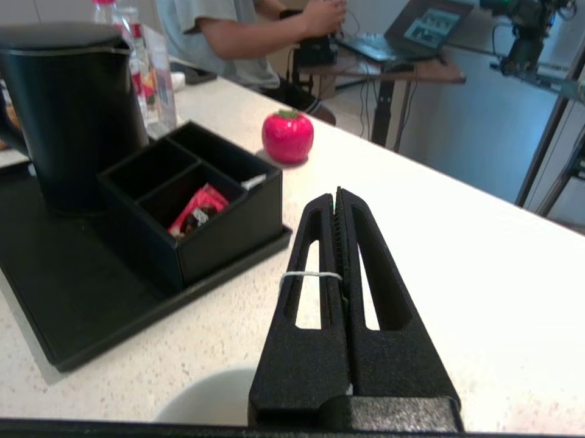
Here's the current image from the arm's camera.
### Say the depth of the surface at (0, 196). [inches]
About 19.6 in

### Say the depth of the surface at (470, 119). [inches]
About 59.4 in

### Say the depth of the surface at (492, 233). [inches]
About 17.3 in

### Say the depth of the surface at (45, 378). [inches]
About 11.7 in

